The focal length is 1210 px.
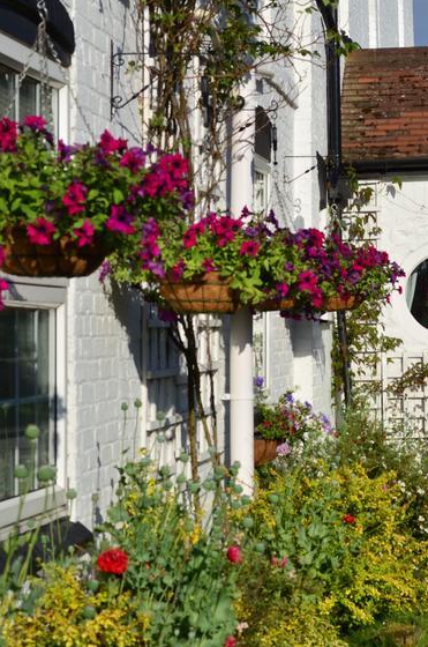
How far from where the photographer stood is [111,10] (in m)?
6.70

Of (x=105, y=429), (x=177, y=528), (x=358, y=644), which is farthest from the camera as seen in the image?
(x=358, y=644)

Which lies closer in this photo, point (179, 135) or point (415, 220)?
point (179, 135)

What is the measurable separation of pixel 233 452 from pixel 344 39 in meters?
3.53

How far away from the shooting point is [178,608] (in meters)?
4.68

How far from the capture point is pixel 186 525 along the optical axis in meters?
5.47

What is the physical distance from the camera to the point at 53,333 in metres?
5.96

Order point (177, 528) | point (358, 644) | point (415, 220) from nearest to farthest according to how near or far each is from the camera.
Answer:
point (177, 528) < point (358, 644) < point (415, 220)

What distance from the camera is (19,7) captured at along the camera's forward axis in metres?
5.38

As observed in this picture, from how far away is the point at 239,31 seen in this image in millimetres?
7819

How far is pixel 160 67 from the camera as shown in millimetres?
7336

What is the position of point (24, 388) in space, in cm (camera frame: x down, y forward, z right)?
(30, 566, -88)

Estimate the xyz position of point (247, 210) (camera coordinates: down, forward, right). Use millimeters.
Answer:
(-611, 6594, 182)

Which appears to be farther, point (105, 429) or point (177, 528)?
point (105, 429)

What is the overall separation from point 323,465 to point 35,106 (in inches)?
142

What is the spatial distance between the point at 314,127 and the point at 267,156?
4.47ft

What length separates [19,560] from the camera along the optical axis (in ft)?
16.2

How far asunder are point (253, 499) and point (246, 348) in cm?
86

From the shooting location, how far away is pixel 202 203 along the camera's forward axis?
8242mm

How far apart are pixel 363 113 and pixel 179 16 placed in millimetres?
6364

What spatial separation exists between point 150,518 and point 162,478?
0.18m

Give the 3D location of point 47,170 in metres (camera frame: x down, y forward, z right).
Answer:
(-0.53, 4.24, -0.58)

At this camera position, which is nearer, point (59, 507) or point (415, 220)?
point (59, 507)
